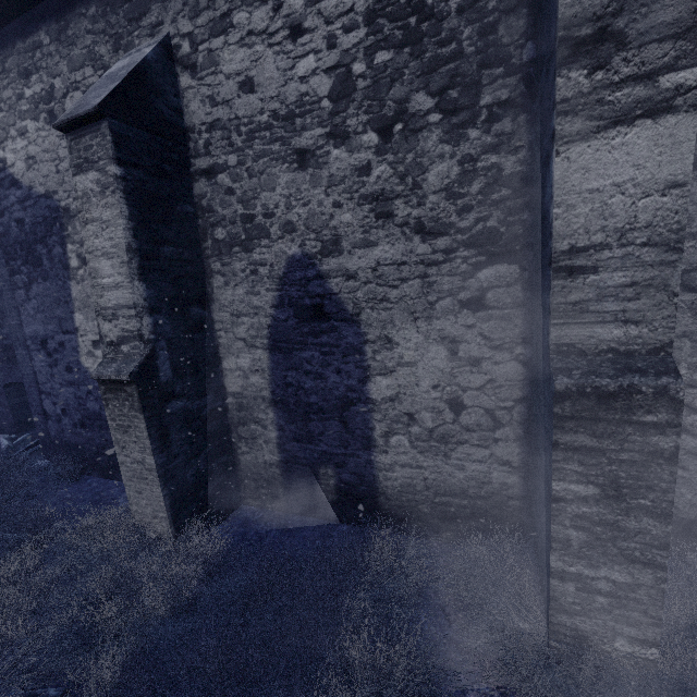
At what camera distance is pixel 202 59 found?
12.6 ft

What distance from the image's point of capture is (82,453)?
246 inches

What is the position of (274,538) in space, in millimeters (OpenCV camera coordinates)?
(-901, 2330, 4273)

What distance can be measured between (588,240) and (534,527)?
264cm

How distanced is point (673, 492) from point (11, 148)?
861 centimetres

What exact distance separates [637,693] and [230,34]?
6.42 m

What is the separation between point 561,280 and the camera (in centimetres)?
210

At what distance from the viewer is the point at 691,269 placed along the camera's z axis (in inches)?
106

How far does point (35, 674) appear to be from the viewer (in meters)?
2.62

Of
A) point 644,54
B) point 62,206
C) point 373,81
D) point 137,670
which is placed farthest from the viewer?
point 62,206

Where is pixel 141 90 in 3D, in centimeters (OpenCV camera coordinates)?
(-213, -265, 358)

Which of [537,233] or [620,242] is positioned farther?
[537,233]

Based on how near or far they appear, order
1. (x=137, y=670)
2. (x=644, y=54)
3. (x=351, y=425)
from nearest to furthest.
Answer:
(x=644, y=54), (x=137, y=670), (x=351, y=425)

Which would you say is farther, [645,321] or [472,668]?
[472,668]

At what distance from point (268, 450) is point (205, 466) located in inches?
31.2

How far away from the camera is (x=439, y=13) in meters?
2.95

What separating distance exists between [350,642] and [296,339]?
283 centimetres

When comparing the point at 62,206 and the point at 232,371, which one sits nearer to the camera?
the point at 232,371

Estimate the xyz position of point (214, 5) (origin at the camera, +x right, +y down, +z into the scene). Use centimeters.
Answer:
(-141, -360, 366)

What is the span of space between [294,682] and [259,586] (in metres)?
1.18

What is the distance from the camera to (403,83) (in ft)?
10.4

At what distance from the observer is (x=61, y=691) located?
2.43m

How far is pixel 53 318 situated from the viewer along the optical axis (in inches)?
226
